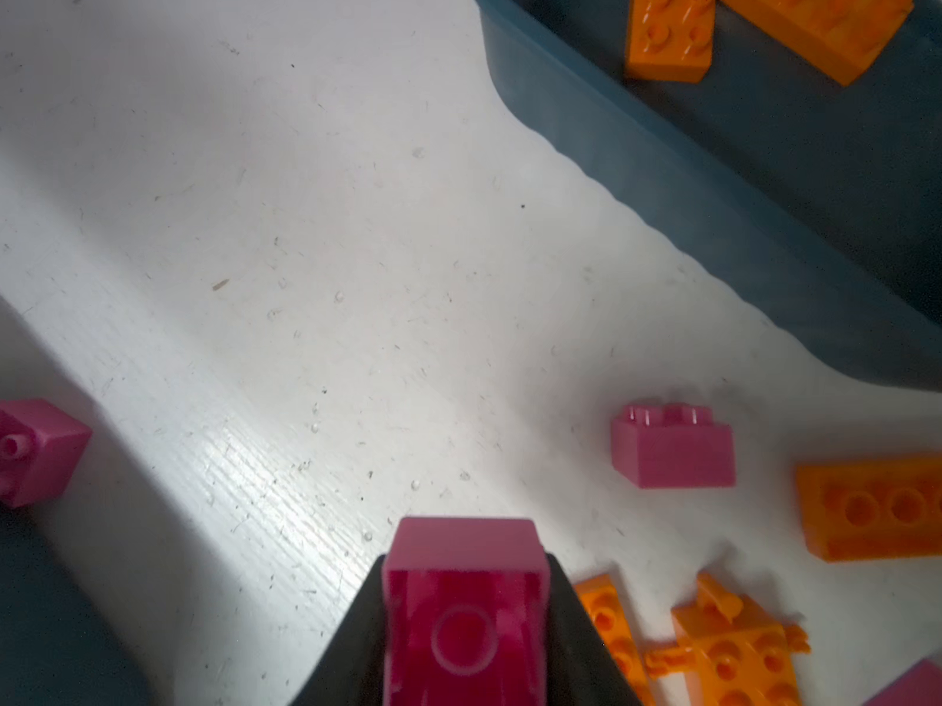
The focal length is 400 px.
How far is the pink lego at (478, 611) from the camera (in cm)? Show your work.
Real size ≈ 3.0 cm
Edge pixels: (387, 611), (545, 611)
Size in pixels = 545 - 387 = 158 px
Depth = focal length · real size / size in pixels = 400 · 3.0 / 158 = 7.6 cm
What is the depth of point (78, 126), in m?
0.19
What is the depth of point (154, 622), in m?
0.18
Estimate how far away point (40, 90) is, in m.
0.20
